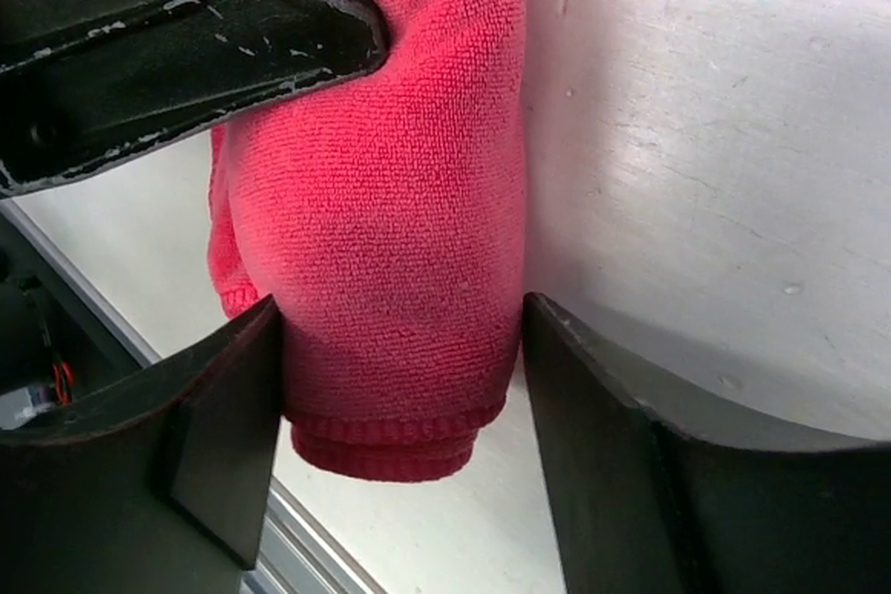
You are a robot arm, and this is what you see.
In this image, is the red towel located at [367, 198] less than 2 cm from the tips of the fingers? Return a boolean.
False
